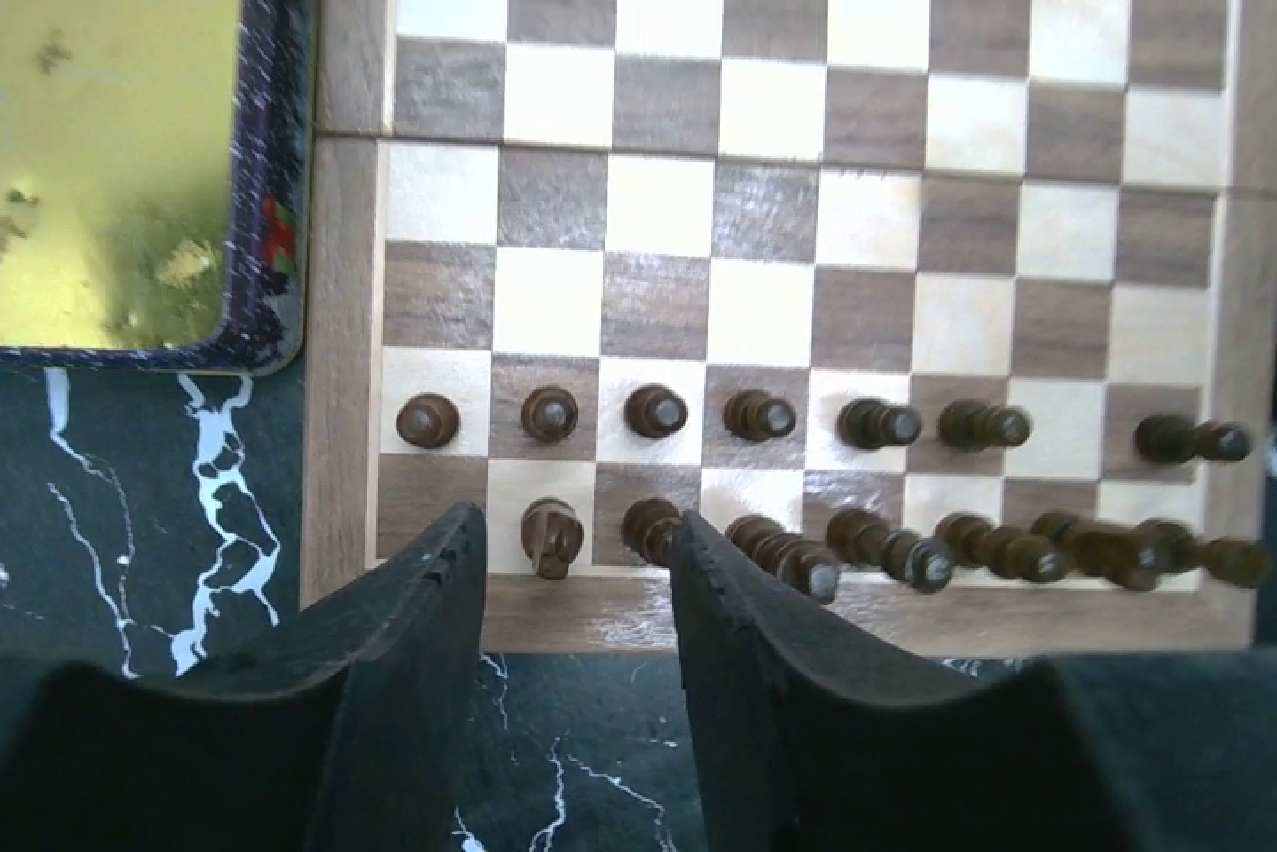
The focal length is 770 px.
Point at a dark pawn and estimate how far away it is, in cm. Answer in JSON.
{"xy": [875, 425], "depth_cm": 20.6}
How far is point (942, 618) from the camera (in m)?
0.23
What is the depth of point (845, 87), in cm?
22.0
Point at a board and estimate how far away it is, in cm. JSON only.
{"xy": [923, 205], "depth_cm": 22.2}
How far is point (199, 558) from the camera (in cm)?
23.8
